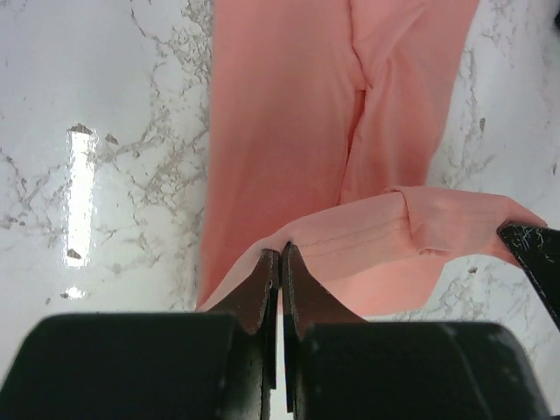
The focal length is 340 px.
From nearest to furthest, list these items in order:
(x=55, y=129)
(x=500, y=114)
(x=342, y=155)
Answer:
(x=55, y=129)
(x=342, y=155)
(x=500, y=114)

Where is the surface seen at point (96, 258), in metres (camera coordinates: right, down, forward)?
(-0.142, 0.036, 0.257)

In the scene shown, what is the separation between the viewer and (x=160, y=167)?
25.6 centimetres

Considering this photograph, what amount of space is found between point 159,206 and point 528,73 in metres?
0.379

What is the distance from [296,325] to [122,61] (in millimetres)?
234

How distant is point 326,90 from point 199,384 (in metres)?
0.279

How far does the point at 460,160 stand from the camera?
0.344m

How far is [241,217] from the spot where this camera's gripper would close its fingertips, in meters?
0.133

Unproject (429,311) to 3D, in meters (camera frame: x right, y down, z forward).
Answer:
(0.162, 0.112, 0.382)

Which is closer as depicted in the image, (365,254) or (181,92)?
(365,254)

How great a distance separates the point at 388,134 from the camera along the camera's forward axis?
0.983ft

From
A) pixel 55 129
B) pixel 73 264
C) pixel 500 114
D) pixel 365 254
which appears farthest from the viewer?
pixel 500 114

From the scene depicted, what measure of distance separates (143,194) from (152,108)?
6.3 centimetres

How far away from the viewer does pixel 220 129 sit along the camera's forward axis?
0.261m

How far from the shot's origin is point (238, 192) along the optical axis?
0.899 feet

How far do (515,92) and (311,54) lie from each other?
227 mm

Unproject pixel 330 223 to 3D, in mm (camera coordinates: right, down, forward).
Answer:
(24, 7, 184)

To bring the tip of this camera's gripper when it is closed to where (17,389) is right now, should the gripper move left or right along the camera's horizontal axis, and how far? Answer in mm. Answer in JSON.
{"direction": "left", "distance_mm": 22}

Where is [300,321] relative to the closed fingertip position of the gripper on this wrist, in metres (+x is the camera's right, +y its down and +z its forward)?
(0.005, 0.004, -0.079)

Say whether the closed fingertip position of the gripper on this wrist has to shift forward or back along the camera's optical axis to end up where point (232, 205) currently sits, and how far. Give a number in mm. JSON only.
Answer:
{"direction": "forward", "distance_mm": 125}

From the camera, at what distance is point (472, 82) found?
0.325 m

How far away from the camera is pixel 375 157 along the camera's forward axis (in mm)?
299

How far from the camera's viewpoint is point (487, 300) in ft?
1.343

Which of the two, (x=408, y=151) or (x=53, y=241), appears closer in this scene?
(x=53, y=241)

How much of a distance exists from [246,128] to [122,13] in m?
0.110

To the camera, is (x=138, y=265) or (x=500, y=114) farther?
(x=500, y=114)

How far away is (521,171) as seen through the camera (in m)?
0.374
